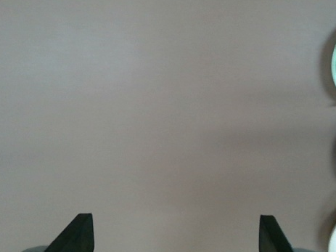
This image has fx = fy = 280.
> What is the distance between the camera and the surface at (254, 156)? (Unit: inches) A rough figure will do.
23 inches
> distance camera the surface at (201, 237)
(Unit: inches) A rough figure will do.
25 inches
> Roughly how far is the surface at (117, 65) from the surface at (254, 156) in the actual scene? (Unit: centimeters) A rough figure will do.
34 centimeters
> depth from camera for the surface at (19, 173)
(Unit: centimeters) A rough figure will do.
64 centimeters
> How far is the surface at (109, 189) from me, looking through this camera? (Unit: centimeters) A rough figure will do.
63 centimeters
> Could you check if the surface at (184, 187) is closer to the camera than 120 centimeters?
Yes
